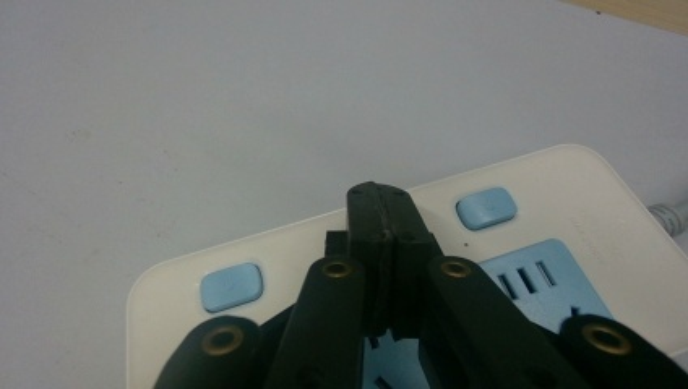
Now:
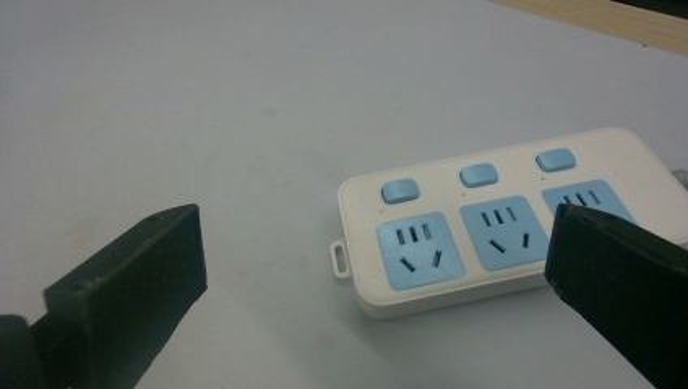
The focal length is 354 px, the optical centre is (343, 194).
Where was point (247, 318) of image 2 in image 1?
out of view
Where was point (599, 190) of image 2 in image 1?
[552, 259]
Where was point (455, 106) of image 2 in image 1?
[352, 111]
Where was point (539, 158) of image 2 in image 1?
[461, 206]
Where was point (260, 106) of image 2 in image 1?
[68, 124]
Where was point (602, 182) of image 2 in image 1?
[556, 243]
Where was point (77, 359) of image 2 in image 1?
on the gripper
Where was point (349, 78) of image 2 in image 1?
[207, 75]
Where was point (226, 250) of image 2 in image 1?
out of view
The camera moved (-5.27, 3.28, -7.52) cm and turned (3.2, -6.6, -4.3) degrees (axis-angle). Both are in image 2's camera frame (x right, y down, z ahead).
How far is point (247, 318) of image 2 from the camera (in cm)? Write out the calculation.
Match in image 1: out of view, so can't triangulate
Depth ~ 18.2 cm
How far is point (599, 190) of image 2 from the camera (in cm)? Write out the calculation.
Match in image 1: (552, 259)
Lens distortion: small
Without the rotation = (552, 259) rotated by (-3.2, 6.6, 4.3) degrees = (608, 304)
Disparity in y = 304 - 190 = 114 px
Pixels from centre = 304 - 194 = 110 px
Depth = (focal length * move down - pixels from centre * move ahead) / disparity = (354 * 3.28 - 110 * (-7.52)) / 114 = (1161.12 - (-827.2)) / 114 = 1988.32 / 114 = 17.4 cm
